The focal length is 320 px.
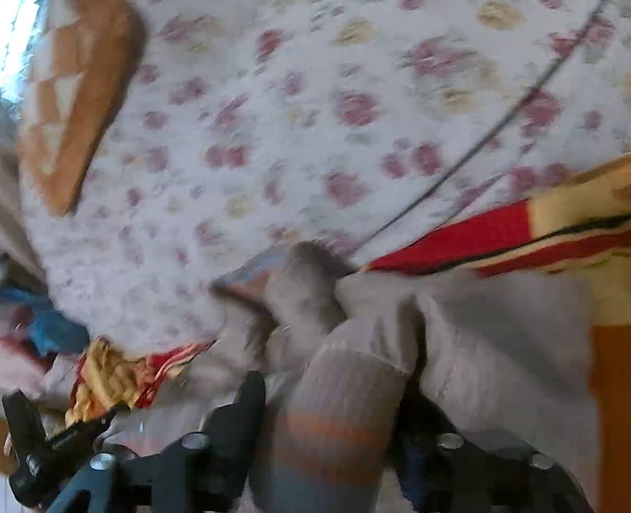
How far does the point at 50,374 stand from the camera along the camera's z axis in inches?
44.96

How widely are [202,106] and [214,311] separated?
0.815 feet

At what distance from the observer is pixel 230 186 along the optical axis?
293 millimetres

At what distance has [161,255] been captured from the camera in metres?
0.393

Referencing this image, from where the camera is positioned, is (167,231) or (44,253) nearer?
(167,231)

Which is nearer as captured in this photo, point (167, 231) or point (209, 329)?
point (167, 231)

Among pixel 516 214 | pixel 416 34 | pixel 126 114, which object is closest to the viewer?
pixel 416 34

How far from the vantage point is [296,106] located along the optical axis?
0.235 meters

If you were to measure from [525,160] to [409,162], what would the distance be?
83 mm

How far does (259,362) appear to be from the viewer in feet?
0.981

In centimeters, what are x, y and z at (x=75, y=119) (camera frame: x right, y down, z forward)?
(-30.3, -18.8, 29.9)

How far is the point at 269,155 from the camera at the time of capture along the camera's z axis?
10.27 inches

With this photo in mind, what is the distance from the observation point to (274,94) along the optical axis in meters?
0.243

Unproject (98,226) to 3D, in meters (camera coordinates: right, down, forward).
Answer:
(-0.356, -0.060, 0.442)

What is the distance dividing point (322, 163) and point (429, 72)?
107 mm

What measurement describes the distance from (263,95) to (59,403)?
1760 mm

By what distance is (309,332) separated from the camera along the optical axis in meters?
0.241
